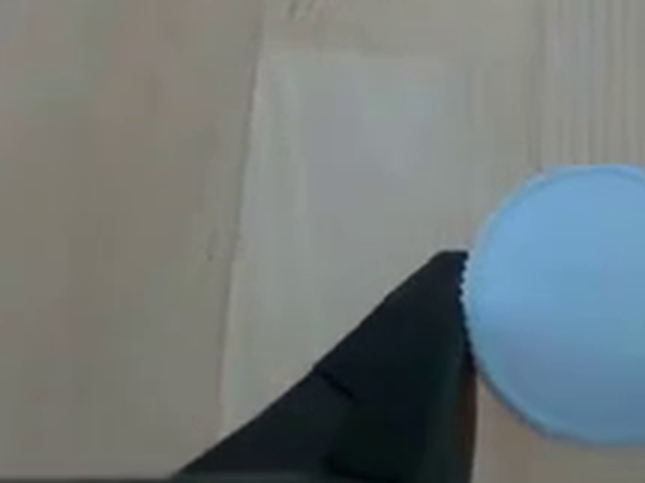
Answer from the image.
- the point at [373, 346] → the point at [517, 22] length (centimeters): 9
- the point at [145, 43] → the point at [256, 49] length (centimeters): 2
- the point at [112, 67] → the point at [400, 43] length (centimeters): 5
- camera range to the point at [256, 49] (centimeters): 17
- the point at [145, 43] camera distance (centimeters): 17
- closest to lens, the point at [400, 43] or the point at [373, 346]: point at [373, 346]
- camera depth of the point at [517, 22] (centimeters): 16
